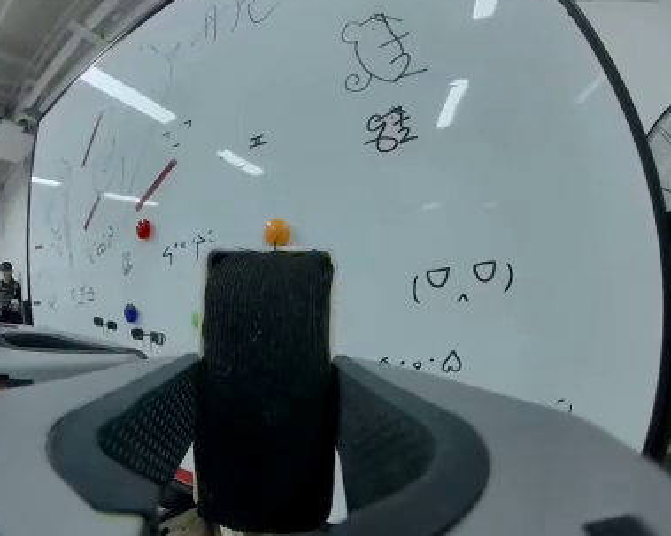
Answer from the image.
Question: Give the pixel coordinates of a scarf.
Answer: I can't find the scarf in this picture.

Question: How far does the eraser lie from the point of view of this shot? Use inches. A rough figure will do.
Answer: 4 in.

Question: Where along the depth axis is the spot at [457, 20], counting from the camera? Use inches. A rough figure will do.
Answer: 9 in.

